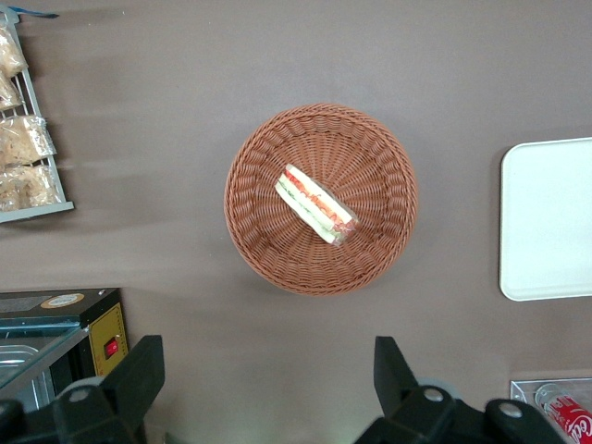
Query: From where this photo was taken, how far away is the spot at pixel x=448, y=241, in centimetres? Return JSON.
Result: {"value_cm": 60.7}
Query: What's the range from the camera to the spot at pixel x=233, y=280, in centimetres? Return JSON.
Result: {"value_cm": 63.3}
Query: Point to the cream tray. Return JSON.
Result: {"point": [550, 222]}
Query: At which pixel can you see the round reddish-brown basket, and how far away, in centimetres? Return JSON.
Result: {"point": [250, 231], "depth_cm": 58.2}
